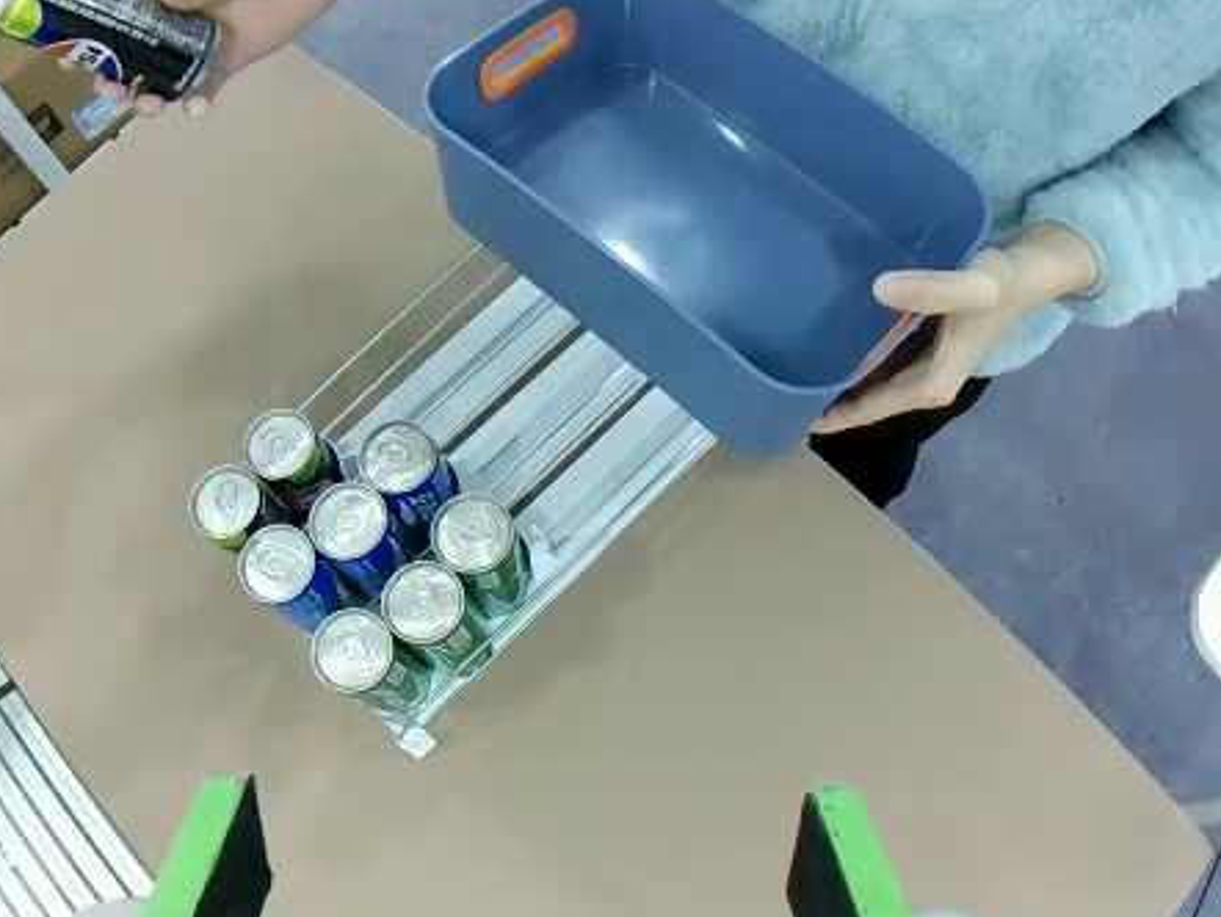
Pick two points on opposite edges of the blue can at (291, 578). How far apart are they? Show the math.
Physical span ≈ 4.6 cm
Opposite edges: (262, 601), (319, 557)
Span in pixels = √((319 - 262)² + (601 - 557)²) = 72 px
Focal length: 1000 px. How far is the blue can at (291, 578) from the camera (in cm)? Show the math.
Depth = focal length × physical span / span in pixels = 1000 × 4.6 / 72 = 63.9 cm
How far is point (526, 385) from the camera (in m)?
0.790
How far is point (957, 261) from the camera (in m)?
0.508
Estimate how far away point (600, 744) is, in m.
0.705
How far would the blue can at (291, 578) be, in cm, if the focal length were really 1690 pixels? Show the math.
Depth = focal length × physical span / span in pixels = 1690 × 4.6 / 72 = 108.0 cm
